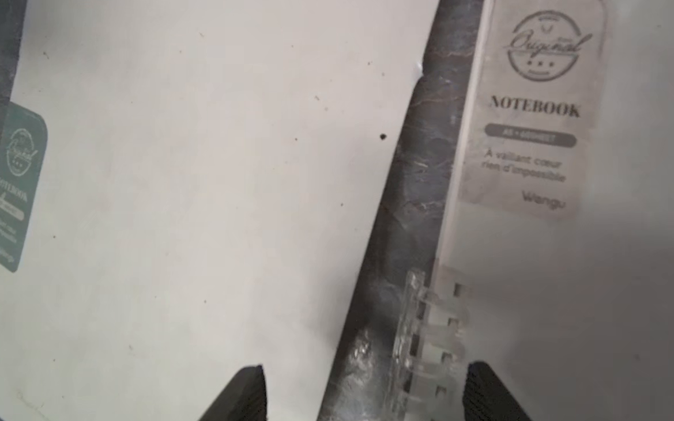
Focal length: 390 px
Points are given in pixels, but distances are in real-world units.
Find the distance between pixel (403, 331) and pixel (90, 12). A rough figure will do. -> 18 centimetres
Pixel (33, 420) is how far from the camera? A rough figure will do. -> 19 centimetres
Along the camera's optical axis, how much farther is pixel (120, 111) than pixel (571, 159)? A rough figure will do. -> 6 centimetres
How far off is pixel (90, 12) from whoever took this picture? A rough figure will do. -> 17 centimetres
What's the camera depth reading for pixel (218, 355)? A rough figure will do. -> 15 centimetres
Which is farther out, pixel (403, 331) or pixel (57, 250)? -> pixel (57, 250)
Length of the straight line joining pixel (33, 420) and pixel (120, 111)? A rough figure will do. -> 14 centimetres
